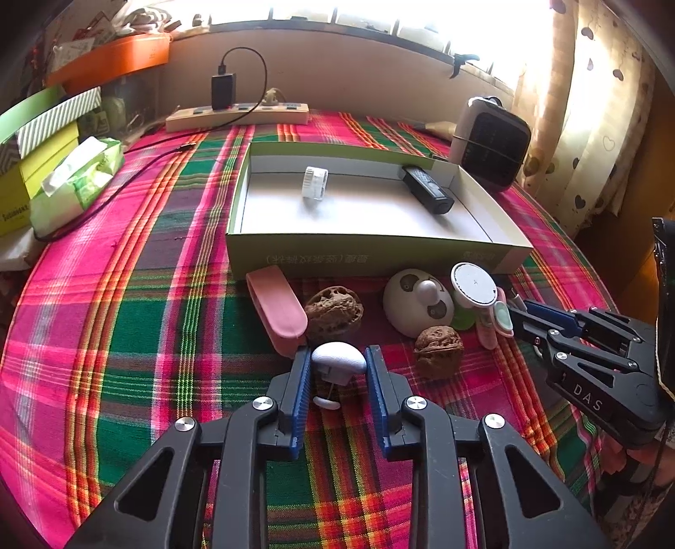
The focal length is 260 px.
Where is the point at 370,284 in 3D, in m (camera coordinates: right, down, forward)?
(0.021, -0.002, 0.167)

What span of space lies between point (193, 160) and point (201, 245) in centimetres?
16.2

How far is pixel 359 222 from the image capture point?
207 millimetres

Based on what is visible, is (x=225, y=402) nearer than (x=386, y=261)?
Yes

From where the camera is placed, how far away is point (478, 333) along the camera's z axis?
0.505ft

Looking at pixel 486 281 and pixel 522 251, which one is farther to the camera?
pixel 522 251

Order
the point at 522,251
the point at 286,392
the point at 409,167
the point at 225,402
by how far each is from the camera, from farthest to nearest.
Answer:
the point at 409,167 > the point at 522,251 > the point at 225,402 > the point at 286,392

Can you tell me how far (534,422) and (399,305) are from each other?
0.415ft

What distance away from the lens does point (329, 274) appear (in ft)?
0.53

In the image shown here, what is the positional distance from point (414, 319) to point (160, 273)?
16.4 cm

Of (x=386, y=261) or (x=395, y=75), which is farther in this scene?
(x=395, y=75)

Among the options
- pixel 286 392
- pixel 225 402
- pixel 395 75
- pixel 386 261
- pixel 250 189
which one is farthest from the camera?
pixel 395 75

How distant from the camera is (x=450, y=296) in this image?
0.492 ft

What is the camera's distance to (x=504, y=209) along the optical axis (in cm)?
30.4

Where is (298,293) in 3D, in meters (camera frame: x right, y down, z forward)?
(-0.023, 0.004, 0.154)

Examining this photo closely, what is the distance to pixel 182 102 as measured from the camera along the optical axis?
1.317ft

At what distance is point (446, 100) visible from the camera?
18.91 inches

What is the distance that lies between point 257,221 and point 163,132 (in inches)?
14.24

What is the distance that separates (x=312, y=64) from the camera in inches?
16.10

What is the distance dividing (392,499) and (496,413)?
81 mm

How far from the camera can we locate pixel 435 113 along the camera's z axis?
1.669ft

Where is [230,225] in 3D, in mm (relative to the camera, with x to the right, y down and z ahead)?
(-60, -35, 134)

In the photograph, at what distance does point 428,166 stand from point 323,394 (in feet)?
0.86
